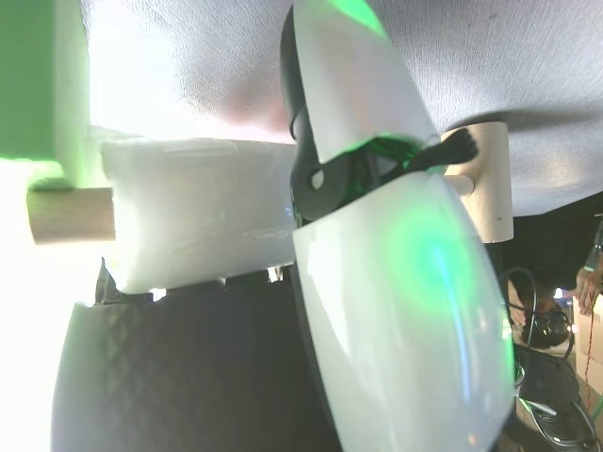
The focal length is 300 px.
Need depth of the surface at (535,31) from the camera. About 9.9 cm.
Which sits in front relative to the camera, the surface at (499,96) or the surface at (554,40)? The surface at (554,40).
camera to the surface at (545,48) distance pls About 10.8 cm.
What's the camera's distance to the surface at (513,71)? About 12.1 cm.
Find the depth of the surface at (518,28). About 9.8 cm.
How far does the surface at (554,40) sit from the surface at (535,31)? About 1.1 cm.
Is the surface at (497,177) less than 30 cm from the camera? Answer yes or no. Yes.
